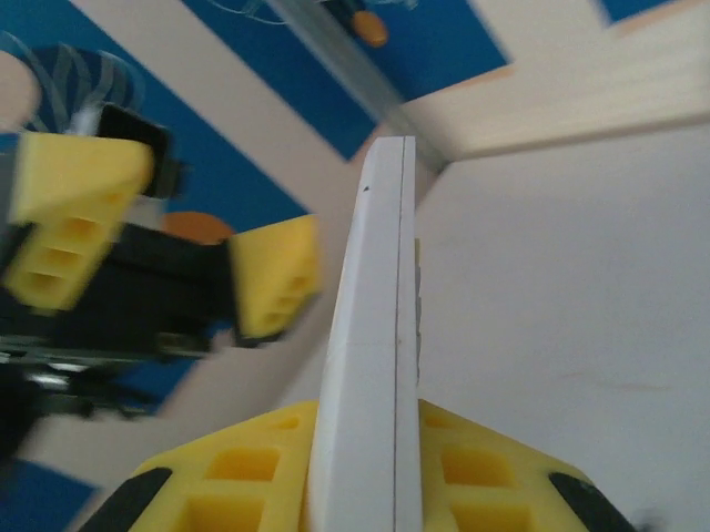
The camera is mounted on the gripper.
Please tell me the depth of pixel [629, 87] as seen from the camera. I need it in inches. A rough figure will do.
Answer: 19 inches
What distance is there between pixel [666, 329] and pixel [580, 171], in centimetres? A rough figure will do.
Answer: 25 centimetres
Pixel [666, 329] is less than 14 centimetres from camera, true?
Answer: nope
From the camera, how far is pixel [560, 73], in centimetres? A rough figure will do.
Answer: 51 centimetres
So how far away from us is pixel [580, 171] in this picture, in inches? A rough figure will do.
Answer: 21 inches
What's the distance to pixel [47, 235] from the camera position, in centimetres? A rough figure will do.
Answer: 13 centimetres
